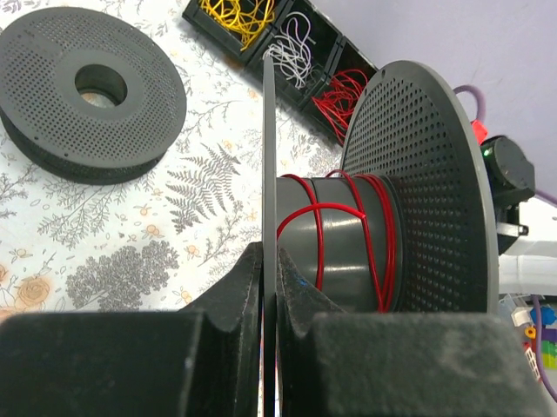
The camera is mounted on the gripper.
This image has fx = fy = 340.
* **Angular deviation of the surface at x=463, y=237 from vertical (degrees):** 27
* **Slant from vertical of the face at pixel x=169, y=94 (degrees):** 89
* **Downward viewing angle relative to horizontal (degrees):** 53
